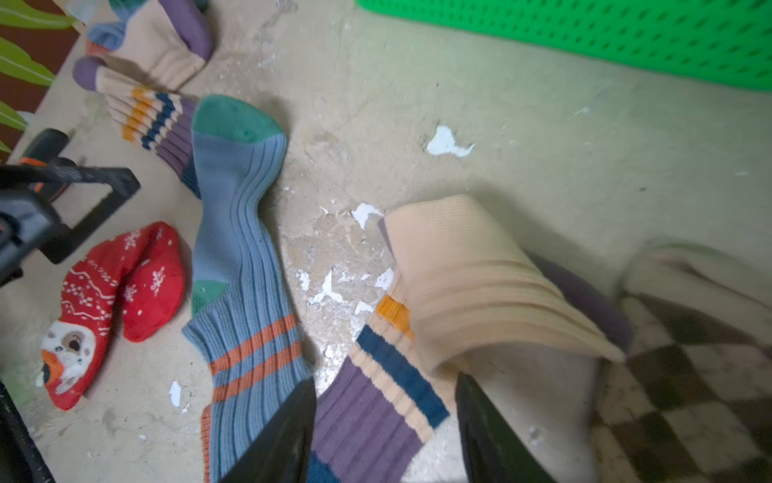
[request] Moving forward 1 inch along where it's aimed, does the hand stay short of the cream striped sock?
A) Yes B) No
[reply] A)
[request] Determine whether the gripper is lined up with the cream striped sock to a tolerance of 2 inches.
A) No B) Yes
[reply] A)
